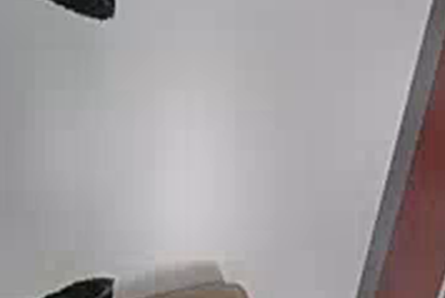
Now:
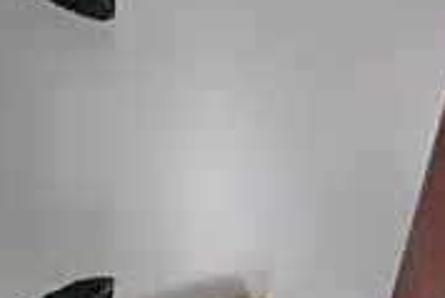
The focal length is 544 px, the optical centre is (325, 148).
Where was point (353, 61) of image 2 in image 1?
[314, 71]
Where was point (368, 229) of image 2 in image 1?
[333, 229]
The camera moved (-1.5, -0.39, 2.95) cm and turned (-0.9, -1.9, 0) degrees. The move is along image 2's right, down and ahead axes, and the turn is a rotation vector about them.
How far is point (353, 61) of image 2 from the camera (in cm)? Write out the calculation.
Match in image 1: (314, 71)
Lens distortion: small
Without the rotation = (314, 71) rotated by (0.9, 1.9, 0) degrees = (332, 62)
Parallax in x = 332 - 353 = -21 px
Pixels from centre = 332 - 325 = 7 px
Depth = (focal length * move right - pixels from centre * move ahead) / parallax = (544 * (-1.5) - 7 * 2.95) / (-21) = (-816 - 20.65) / (-21) = -836.65 / (-21) = 39.8 cm
